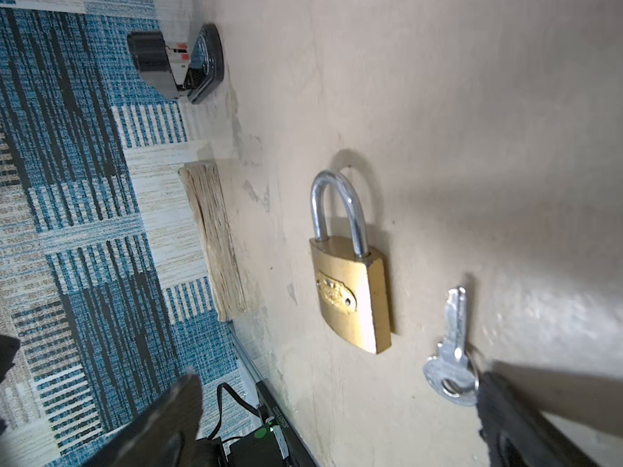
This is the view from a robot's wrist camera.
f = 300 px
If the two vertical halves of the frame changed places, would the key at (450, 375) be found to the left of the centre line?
yes
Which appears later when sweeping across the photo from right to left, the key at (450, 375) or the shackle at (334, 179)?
the shackle
